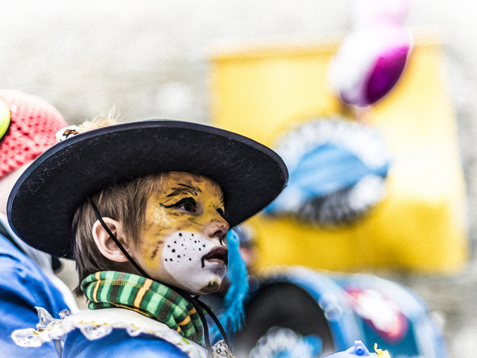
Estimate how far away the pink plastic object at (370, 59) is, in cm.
650.8
